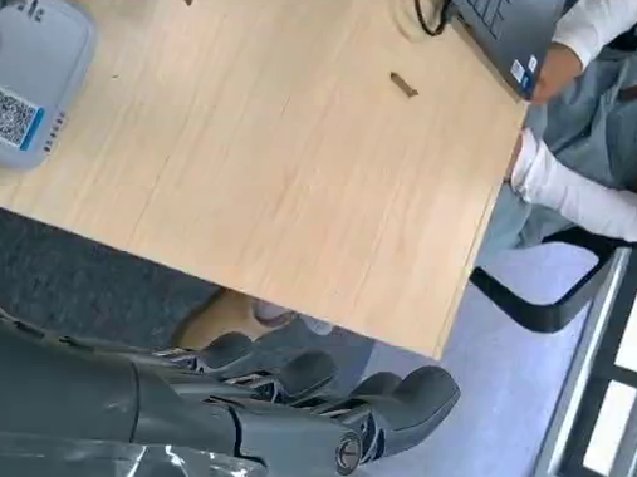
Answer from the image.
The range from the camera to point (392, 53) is 465 millimetres.
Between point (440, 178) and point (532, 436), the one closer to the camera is point (440, 178).
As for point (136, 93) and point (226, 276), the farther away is point (226, 276).
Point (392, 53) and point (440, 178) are 145 millimetres apart.
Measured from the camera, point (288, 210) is 417 millimetres away.
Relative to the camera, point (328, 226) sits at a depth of 452 millimetres.
